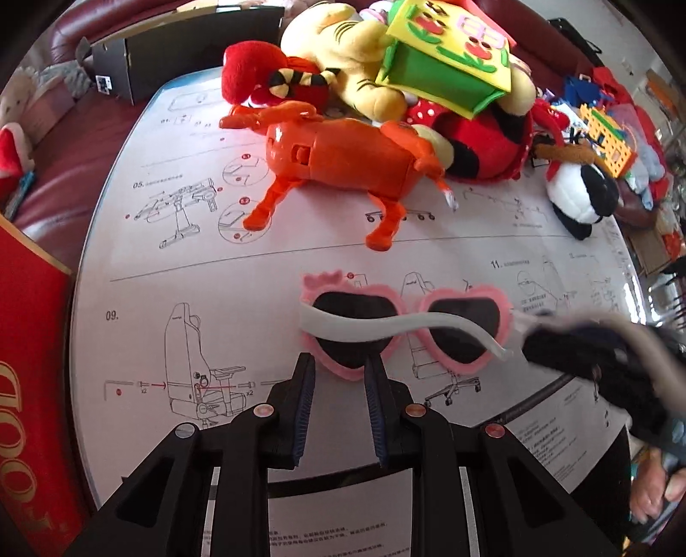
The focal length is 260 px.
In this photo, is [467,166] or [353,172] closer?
[353,172]

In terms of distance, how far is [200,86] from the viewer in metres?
0.219

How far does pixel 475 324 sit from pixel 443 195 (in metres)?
0.107

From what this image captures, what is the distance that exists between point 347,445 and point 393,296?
85 millimetres

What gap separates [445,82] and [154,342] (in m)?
0.236

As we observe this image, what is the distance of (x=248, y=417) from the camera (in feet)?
0.237

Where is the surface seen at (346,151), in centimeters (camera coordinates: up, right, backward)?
(7.8, 0.3, -13.1)

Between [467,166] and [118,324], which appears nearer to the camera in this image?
[118,324]

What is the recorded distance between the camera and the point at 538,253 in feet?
0.614

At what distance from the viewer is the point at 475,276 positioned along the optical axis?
165 millimetres

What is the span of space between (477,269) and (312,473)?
163 millimetres

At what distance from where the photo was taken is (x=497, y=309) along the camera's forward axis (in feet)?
0.486

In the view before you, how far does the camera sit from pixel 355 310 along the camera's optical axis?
13.6 cm

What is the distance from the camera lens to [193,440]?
0.197 feet

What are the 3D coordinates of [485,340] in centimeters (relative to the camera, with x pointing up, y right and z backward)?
(-2.8, 8.6, -13.8)

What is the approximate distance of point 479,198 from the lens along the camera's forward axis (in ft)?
0.644

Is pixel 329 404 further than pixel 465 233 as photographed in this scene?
No

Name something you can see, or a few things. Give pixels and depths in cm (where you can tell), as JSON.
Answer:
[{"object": "yellow tiger plush", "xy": [338, 51]}, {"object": "orange plastic horse", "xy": [343, 163], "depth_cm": 13.5}, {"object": "panda plush", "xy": [583, 197]}, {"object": "green-and-yellow foam house", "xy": [450, 56]}, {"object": "red plush", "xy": [479, 142], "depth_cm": 16.1}, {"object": "red box", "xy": [30, 385]}]
